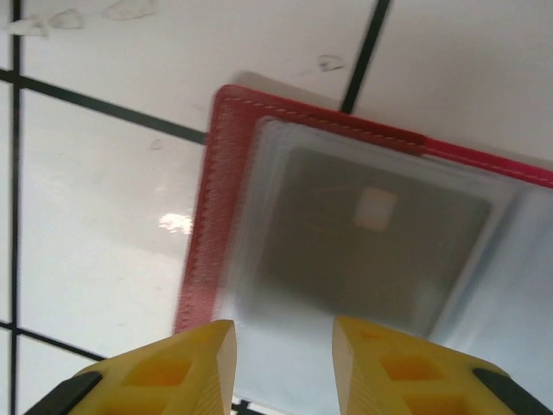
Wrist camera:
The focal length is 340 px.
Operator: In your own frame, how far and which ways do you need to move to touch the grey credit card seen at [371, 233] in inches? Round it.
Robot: 1 inch right / 1 inch up / 1 inch forward.
